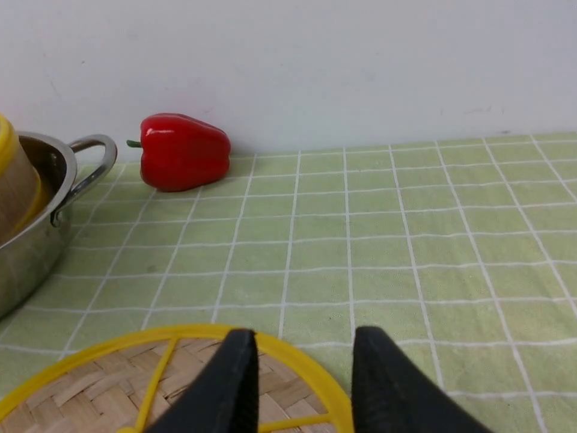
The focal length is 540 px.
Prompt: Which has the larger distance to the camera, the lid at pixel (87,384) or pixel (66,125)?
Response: Pixel (66,125).

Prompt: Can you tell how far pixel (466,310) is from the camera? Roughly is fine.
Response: Approximately 32cm.

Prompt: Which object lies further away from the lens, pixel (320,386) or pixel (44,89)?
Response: Pixel (44,89).

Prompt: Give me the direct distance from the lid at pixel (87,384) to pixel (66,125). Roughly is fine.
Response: Approximately 37cm.

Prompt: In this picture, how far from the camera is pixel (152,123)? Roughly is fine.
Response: Approximately 48cm.

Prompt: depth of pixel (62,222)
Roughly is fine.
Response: Approximately 39cm.

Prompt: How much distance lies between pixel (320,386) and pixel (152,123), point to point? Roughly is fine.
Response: Approximately 31cm.

